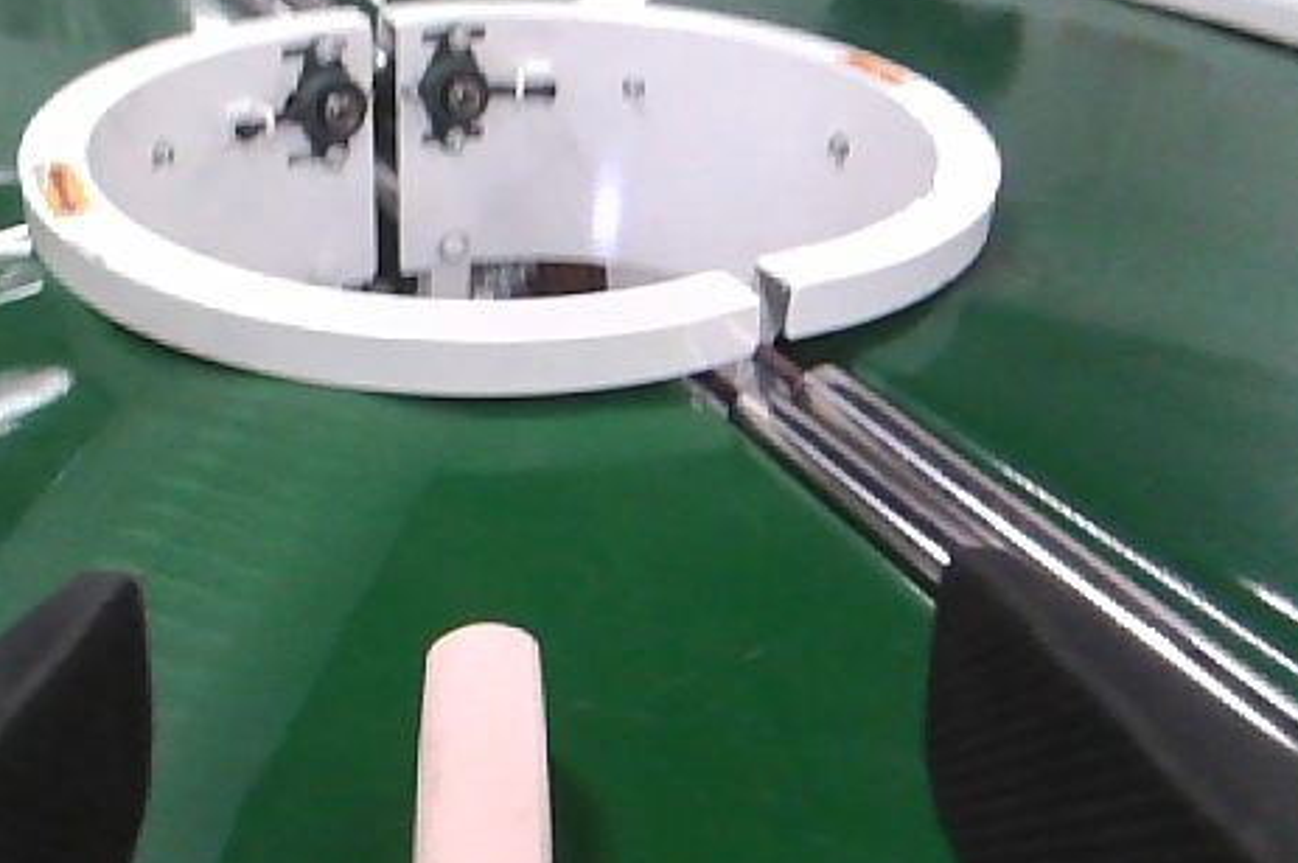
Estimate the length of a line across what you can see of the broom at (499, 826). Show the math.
Real size ≈ 3.9 cm
Opposite edges: (413, 826), (550, 826)
Size in pixels = 550 − 413 = 137 px
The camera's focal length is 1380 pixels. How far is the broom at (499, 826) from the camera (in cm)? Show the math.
Depth = focal length × real size ÷ size in pixels = 1380 × 3.9 ÷ 137 = 39.3 cm
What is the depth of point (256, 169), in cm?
109.0
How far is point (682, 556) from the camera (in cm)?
58.8
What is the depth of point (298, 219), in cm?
113.6
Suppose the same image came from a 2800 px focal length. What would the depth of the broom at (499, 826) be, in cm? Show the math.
Depth = focal length × real size ÷ size in pixels = 2800 × 3.9 ÷ 137 = 79.7 cm
